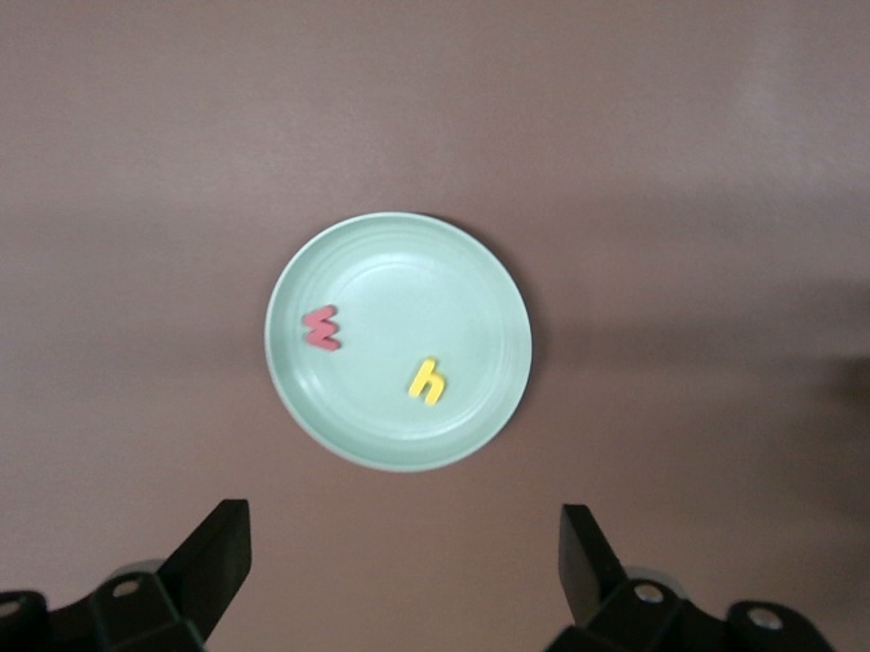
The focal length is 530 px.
How far is the round pale mint-green plate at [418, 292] beyond where the jaws currently end, along the gripper axis (centimetres)? Answer: 24.5
